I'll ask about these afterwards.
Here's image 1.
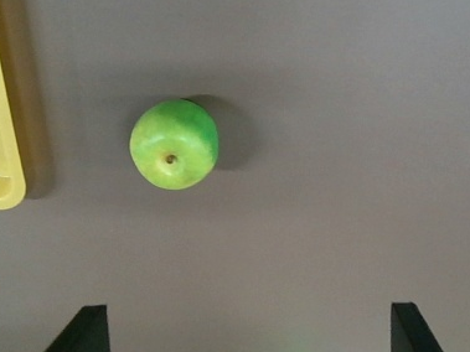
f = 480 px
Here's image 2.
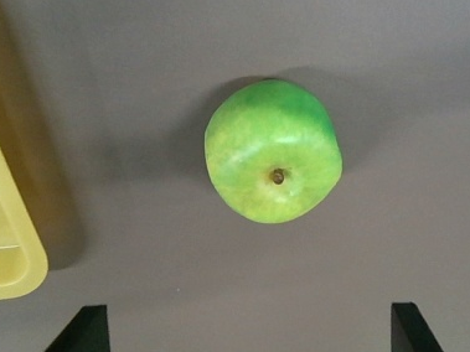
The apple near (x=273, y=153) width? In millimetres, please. ~76 mm
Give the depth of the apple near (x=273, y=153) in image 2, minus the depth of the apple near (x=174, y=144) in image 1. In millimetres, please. -166 mm
